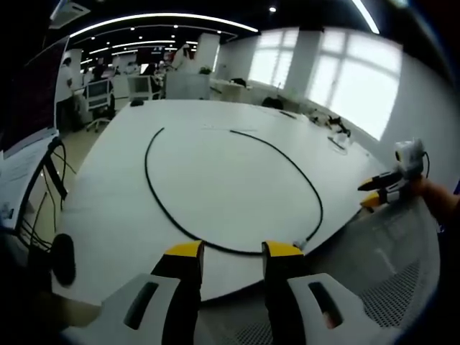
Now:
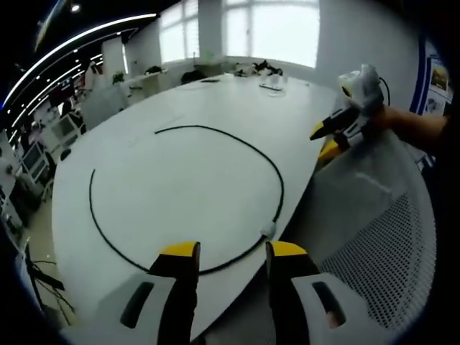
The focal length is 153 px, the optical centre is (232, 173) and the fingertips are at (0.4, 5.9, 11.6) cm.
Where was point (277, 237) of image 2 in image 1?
[304, 252]
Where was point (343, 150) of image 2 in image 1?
[382, 203]
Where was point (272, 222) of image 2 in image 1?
[305, 239]
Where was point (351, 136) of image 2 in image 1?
[390, 191]
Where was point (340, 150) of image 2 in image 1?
[379, 202]
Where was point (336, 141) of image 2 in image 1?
[378, 193]
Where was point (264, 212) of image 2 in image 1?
[299, 231]
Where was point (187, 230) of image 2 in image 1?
[230, 220]
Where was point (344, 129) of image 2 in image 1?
[387, 186]
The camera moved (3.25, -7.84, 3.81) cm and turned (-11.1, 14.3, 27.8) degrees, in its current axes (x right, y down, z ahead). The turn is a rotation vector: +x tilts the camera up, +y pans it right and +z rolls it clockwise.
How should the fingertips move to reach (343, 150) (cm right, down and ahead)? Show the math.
Same point in image 1: (382, 203)
Lens distortion: too large to triangulate
Depth ≈ 21.6 cm
Right of the camera ≈ 19.9 cm
Down from the camera ≈ -4.1 cm
From the fingertips = (right, down, depth) - fingertips = (19.9, -4.1, 21.6) - (0.4, 5.9, 11.6) = (19.5, -10.0, 10.0) cm
Would the fingertips close on that exact spot? no
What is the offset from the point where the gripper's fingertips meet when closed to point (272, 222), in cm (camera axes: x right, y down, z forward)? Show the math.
Same point in image 1: (305, 239)
Lens distortion: noticeable, but triangulation still works here
Corrected for the turn = (305, 239) rotated by (11.1, -14.3, -27.8) degrees = (274, 176)
Parallax in y = 176 - 222 = -46 px
Pixels from centre = 176 - 173 = 3 px
Depth = (focal length · move down - pixels from centre · move ahead) / parallax = (153 · (-7.84) - 3 · 3.81) / (-46) = (-1199.52 - 11.43) / (-46) = -1210.95 / (-46) = 26.3 cm
Right of the camera ≈ 7.4 cm
Down from the camera ≈ 8.9 cm
From the fingertips = (right, down, depth) - fingertips = (7.4, 8.9, 26.3) - (0.4, 5.9, 11.6) = (7.0, 3.0, 14.7) cm
Would the fingertips close on that exact spot? no
